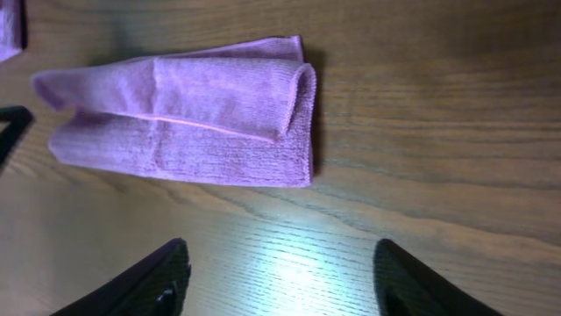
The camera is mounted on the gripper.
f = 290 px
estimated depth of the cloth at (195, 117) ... 25.9cm.
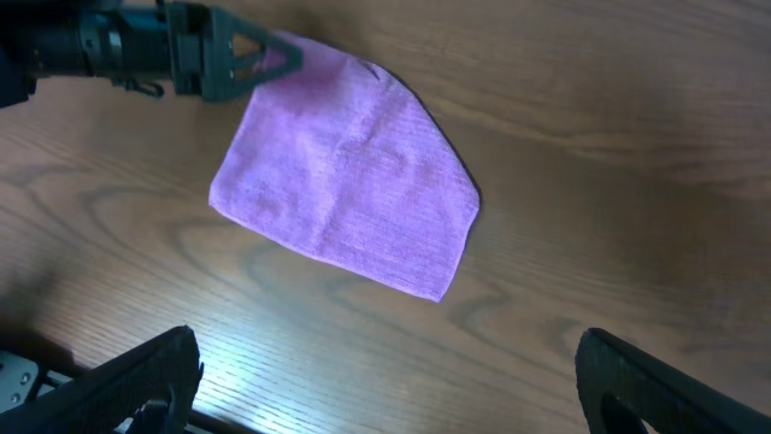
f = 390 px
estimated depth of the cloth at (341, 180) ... 43.5cm.
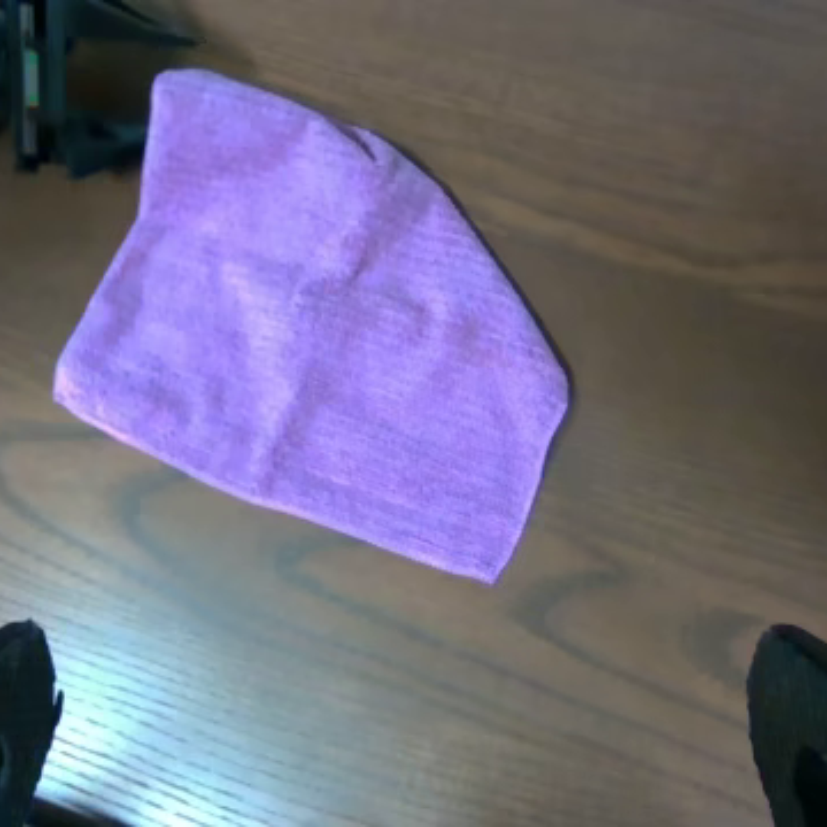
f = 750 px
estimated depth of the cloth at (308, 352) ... 43.5cm.
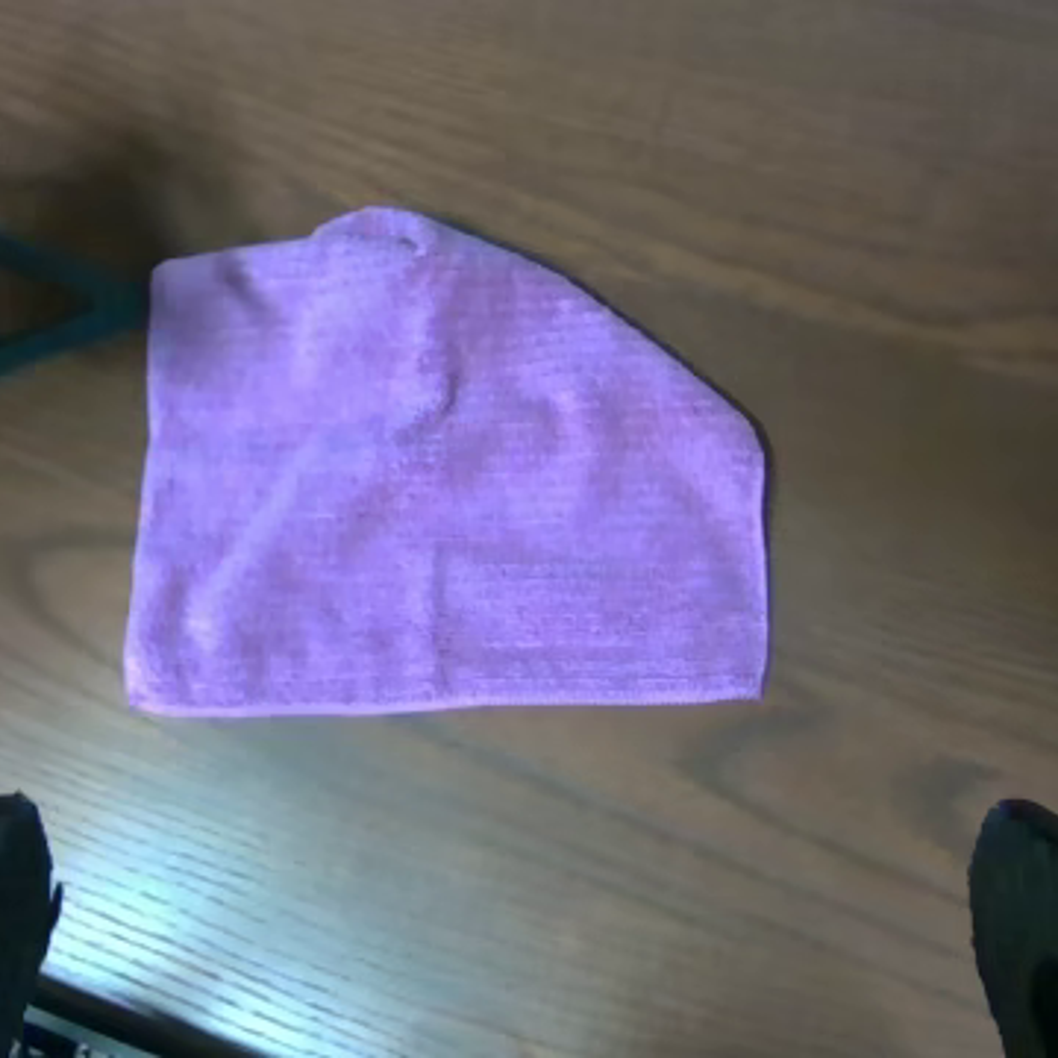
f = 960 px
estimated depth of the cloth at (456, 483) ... 44.0cm.
